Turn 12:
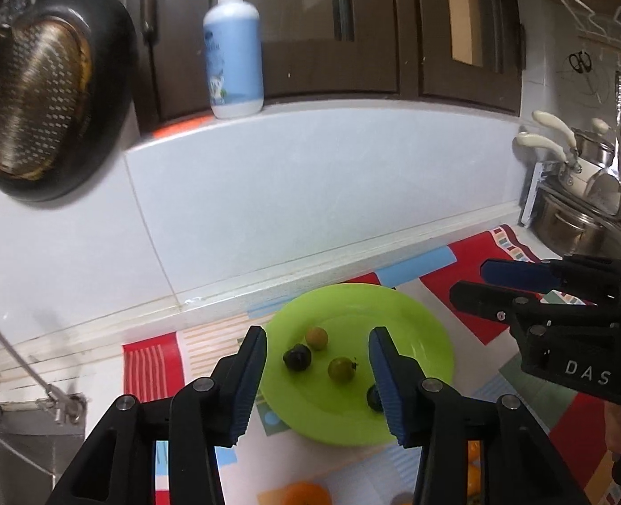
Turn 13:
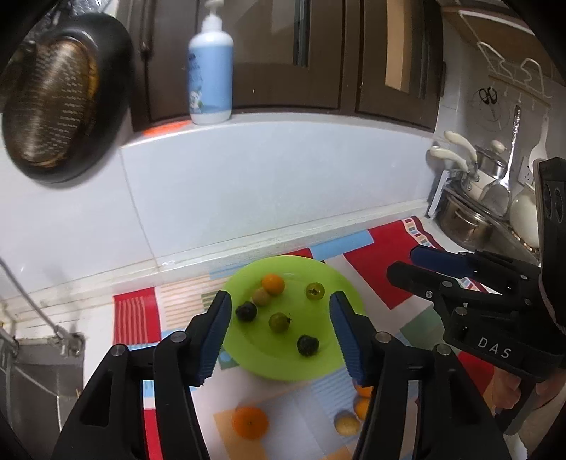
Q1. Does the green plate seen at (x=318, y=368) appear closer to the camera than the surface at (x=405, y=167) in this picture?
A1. yes

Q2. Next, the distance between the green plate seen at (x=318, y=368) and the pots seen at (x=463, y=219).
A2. 509 millimeters

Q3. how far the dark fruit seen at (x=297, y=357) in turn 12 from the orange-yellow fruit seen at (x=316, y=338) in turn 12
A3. 34 millimeters

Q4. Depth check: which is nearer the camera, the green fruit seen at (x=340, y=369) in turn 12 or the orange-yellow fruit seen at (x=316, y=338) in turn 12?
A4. the green fruit

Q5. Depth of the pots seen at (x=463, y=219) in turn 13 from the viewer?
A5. 412 millimeters

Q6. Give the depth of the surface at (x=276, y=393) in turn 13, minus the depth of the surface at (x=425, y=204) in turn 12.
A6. -172 millimeters

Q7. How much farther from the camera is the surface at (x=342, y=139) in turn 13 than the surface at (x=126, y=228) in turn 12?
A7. 70 millimeters

